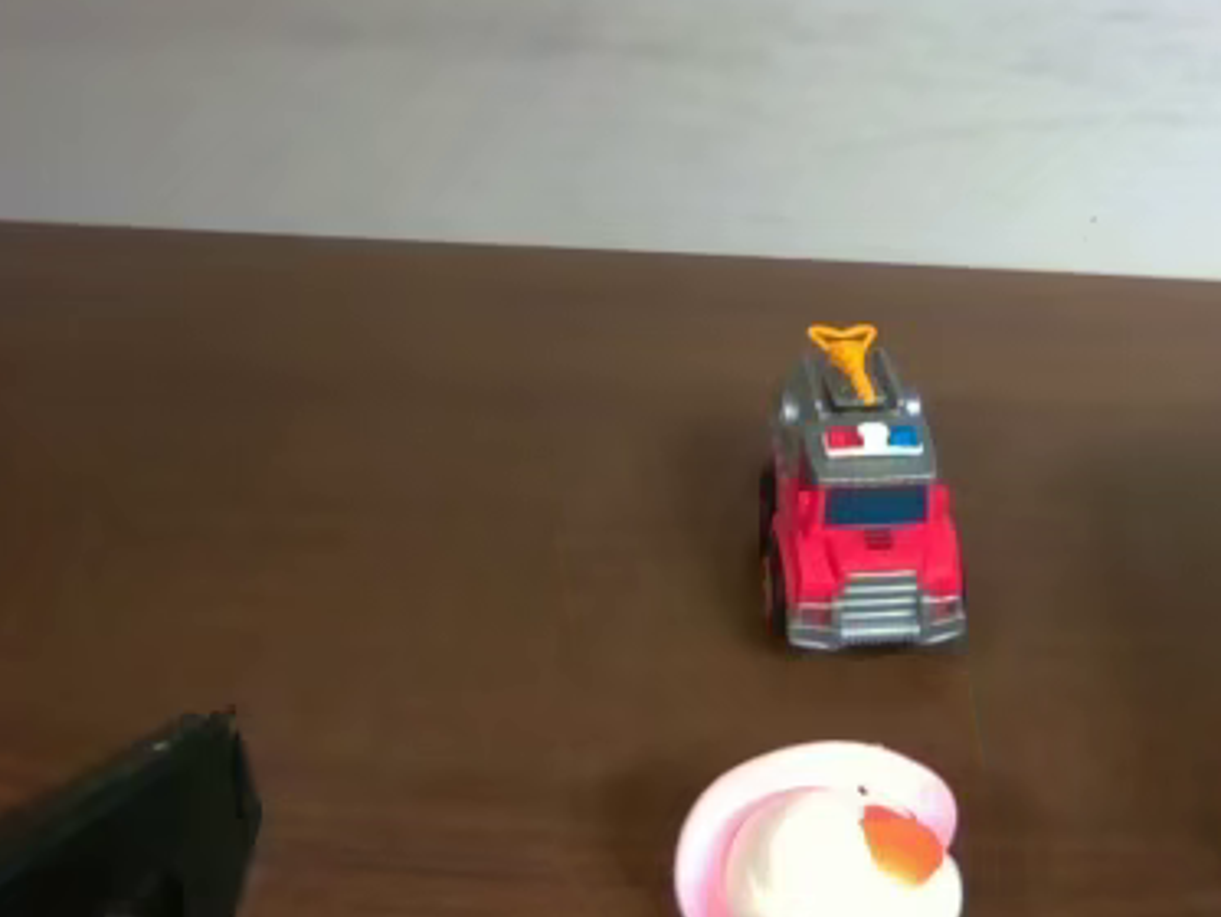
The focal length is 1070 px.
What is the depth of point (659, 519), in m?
0.41
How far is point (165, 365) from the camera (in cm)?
50.5
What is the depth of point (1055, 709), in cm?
32.7
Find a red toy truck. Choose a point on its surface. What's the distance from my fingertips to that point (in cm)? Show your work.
Where the fingertips would meet: at (752, 765), depth: about 9.5 cm
Red toy truck: at (865, 564), depth: about 33.4 cm
Ahead = object depth - fingertip depth = 33.4 - 9.5 = 23.9 cm
Right of the fingertips: about 3.3 cm
Down from the fingertips: about 2.1 cm
Straight-line distance = sqrt(ahead^2 + right^2 + down^2) = sqrt(23.9^2 + 3.3^2 + 2.1^2) = 24.2 cm
